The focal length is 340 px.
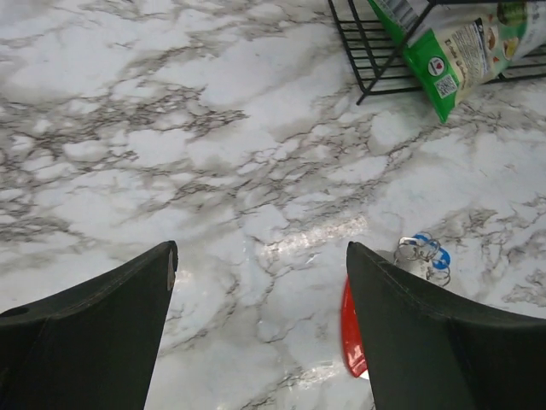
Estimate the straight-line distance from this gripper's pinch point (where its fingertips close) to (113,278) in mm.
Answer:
64

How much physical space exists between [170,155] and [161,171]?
19 mm

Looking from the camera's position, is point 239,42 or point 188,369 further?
point 239,42

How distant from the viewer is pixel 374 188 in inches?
14.48

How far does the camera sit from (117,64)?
1.160 feet

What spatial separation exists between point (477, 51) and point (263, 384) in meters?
0.394

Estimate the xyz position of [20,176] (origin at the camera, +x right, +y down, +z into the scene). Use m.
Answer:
(-0.236, -0.030, 0.306)

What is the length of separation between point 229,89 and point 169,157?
104 millimetres

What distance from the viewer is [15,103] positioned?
12.73 inches

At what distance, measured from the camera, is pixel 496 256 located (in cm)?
37.2

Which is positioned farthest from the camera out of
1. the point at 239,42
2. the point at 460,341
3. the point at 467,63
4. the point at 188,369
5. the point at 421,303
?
the point at 239,42

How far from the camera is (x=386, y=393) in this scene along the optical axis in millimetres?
101

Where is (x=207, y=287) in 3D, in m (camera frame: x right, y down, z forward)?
(-0.063, 0.073, 0.310)

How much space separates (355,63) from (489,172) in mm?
209

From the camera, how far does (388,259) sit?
34.9 cm

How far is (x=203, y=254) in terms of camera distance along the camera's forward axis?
12.46 inches

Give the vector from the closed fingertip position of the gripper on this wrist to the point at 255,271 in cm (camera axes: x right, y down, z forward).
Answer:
(-1.3, 4.1, 17.2)

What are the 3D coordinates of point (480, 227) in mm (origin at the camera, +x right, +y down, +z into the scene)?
(235, 21, 379)

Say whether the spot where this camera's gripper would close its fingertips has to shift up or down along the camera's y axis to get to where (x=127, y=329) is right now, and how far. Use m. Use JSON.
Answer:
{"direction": "down", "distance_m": 0.018}

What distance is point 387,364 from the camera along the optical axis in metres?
0.099

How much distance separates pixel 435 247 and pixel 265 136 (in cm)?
22.0

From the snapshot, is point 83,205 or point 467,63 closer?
point 83,205

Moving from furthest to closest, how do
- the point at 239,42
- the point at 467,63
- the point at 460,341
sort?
1. the point at 239,42
2. the point at 467,63
3. the point at 460,341

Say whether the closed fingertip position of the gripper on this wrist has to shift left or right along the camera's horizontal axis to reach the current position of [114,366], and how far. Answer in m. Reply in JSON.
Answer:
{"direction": "left", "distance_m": 0.039}

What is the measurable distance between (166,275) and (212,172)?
0.214 m

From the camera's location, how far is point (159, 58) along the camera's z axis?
1.196 ft

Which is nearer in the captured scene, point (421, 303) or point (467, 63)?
point (421, 303)
